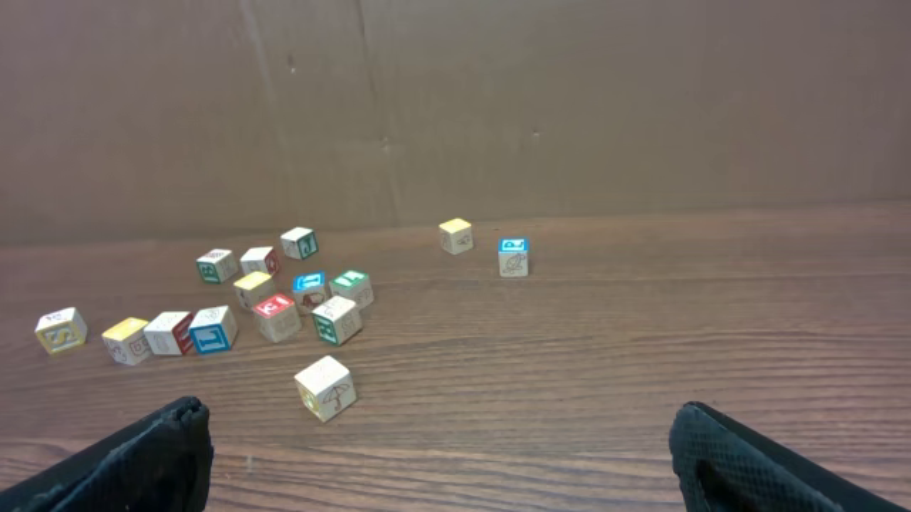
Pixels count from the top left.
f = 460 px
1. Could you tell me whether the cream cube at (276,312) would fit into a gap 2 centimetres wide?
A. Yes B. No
B
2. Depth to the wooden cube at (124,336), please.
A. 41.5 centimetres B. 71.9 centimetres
A
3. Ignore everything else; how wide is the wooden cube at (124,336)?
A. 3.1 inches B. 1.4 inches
B
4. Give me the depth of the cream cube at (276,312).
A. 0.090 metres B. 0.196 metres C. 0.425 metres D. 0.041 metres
C
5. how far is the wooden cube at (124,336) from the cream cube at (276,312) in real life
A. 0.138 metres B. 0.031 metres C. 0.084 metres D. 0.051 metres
A
